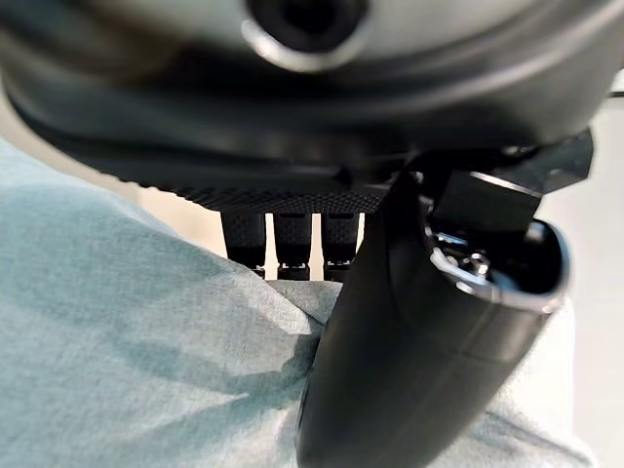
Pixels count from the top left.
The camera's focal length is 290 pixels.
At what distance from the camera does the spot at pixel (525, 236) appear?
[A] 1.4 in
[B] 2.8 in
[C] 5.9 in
B
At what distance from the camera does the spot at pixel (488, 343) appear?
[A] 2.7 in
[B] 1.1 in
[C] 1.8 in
A
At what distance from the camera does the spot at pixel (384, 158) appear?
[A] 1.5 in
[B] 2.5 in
B
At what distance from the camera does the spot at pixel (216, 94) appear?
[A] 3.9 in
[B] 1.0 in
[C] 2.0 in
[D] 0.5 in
C
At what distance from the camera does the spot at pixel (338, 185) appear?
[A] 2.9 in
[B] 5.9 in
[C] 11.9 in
A
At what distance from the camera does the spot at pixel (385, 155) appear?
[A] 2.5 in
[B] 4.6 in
A
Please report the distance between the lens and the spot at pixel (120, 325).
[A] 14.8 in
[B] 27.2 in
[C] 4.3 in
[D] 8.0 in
C
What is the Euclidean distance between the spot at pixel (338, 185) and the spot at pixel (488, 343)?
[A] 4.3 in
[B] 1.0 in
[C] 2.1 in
C
